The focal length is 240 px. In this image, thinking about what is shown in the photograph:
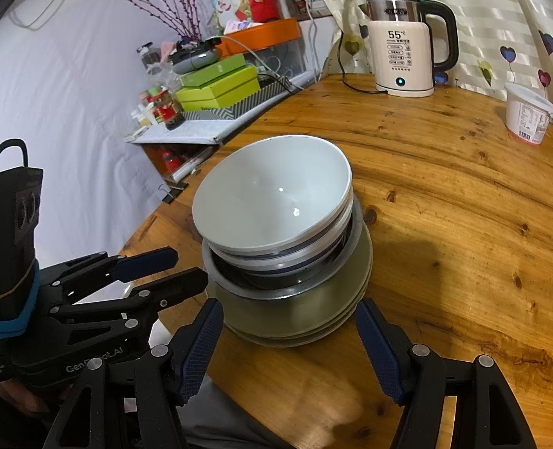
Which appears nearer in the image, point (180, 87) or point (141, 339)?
point (141, 339)

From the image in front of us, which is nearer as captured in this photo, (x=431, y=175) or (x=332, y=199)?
(x=332, y=199)

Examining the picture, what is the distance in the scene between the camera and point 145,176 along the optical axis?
1060 mm

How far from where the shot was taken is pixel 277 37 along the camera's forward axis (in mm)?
565

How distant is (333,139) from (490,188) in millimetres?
244

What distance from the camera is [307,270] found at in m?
0.14

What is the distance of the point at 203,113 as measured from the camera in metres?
0.62

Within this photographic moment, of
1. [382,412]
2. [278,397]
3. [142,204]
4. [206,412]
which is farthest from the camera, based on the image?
[142,204]

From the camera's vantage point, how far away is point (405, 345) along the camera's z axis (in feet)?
0.23

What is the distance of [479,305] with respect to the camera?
14.0 centimetres

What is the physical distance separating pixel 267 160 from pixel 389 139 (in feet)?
0.74

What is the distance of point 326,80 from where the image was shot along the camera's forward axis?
0.60 metres

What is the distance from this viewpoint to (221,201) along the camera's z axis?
18.4 centimetres

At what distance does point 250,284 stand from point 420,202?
0.20m

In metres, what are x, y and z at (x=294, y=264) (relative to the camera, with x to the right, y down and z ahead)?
(0.010, 0.023, 0.135)

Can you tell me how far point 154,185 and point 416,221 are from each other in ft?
3.94

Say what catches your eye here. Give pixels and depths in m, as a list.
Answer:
- bowls (273,200): 0.209 m
- plates (308,314): 0.154 m

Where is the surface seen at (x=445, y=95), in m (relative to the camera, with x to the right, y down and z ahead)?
(0.380, -0.307, 0.394)
